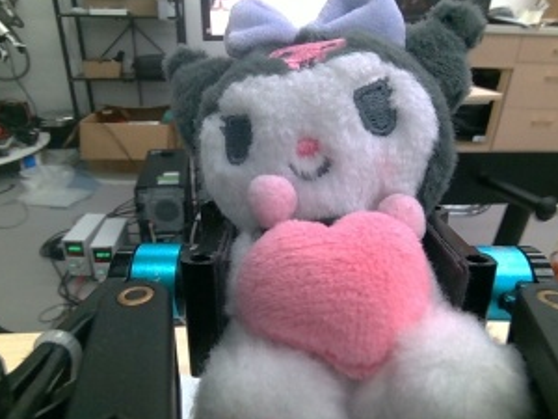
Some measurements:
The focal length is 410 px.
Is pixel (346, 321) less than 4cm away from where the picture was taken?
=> no
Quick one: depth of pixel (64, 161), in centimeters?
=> 248.1cm
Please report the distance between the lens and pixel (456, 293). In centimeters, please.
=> 8.1cm
